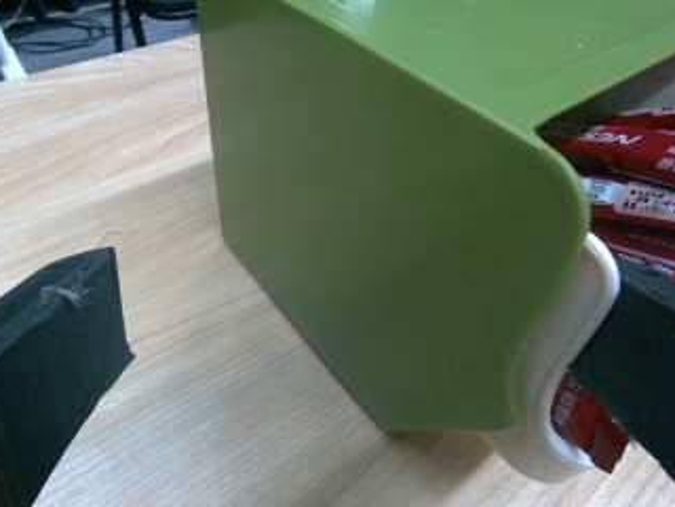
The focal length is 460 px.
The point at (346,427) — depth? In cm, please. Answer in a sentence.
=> The distance from the camera to the point at (346,427) is 17.1 centimetres.
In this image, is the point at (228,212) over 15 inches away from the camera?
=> no
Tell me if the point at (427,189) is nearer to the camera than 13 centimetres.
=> yes
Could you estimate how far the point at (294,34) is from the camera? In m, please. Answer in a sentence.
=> The point at (294,34) has a depth from the camera of 0.114 metres.
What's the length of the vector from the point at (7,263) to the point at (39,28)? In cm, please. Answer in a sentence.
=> In the real scene, the point at (7,263) and the point at (39,28) are separated by 191.6 centimetres, point to point.
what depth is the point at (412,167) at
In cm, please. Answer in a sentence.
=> The range from the camera to the point at (412,167) is 10.0 centimetres.
